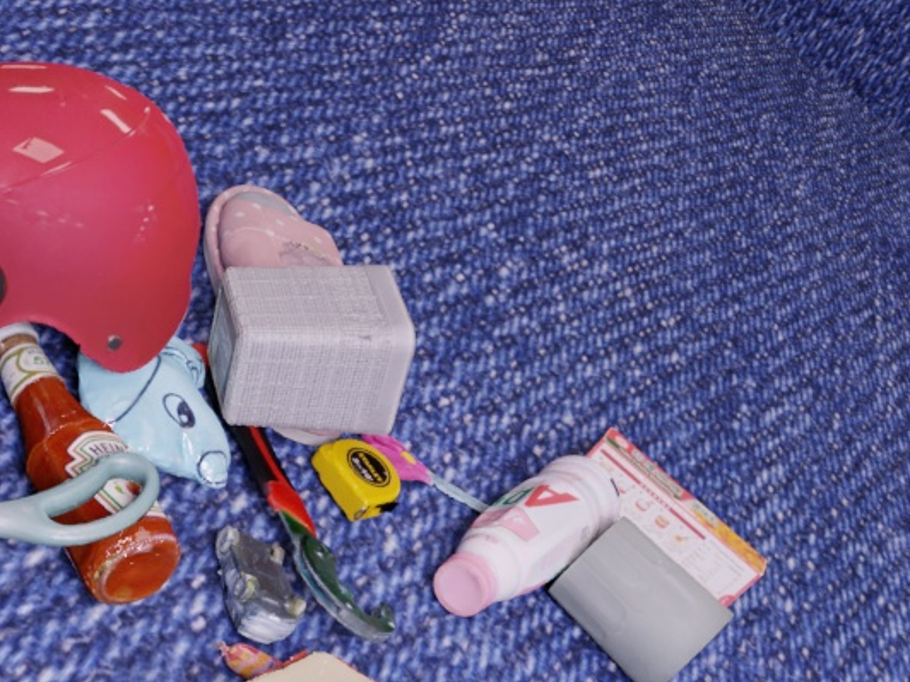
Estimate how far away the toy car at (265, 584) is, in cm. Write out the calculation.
Edges: (229, 526), (282, 640)
Real size parallel to the image plane: about 7.5 cm
Size in the image = sqrt((282 - 229)^2 + (640 - 526)^2) = 126 px
Focal length: about 1570 px
Depth = focal length * real size / size in the image = 1570 * 7.5 / 126 = 93.5 cm
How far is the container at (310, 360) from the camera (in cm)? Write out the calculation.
Edges: (208, 347), (414, 347)
Real size parallel to the image plane: about 13.6 cm
Size in the image = 414 - 208 = 206 px
Depth = focal length * real size / size in the image = 1570 * 13.6 / 206 = 103.7 cm
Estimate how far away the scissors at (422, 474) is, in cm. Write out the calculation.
Edges: (370, 433), (479, 513)
Real size parallel to the image plane: about 9.9 cm
Size in the image = sqrt((479 - 370)^2 + (513 - 433)^2) = 135 px
Depth = focal length * real size / size in the image = 1570 * 9.9 / 135 = 115.1 cm
